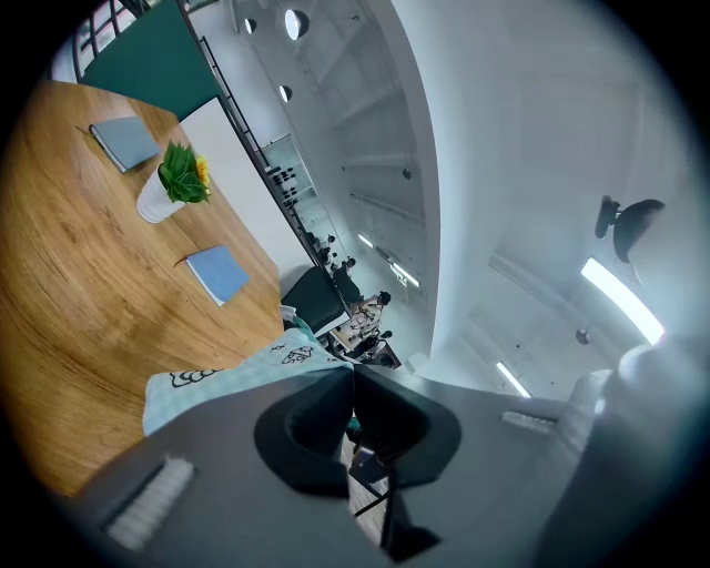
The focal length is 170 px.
Work out how far the surface at (475, 250) is from the surface at (486, 267). Reply in plain English.
Answer: roughly 0.74m
In the actual world, the surface at (284, 280) is how far from the surface at (404, 293)? Reply in plain English.
Answer: My estimate is 4.50m.
From this vantage point, how far off is the surface at (484, 307)? Reply in plain English.
Answer: Estimated at 2.92m.
How far is the surface at (284, 280) from where the picture was taken? Reply in plain English.
Answer: Looks like 1.04m.
What depth would a depth sensor at the camera report for the surface at (414, 242)? Reply in plain English.
Answer: About 3.89m.
Could you check which is nearer to the camera, the surface at (486, 267) or the surface at (489, 194)? Reply in plain English.
Answer: The surface at (489, 194), by the look of it.
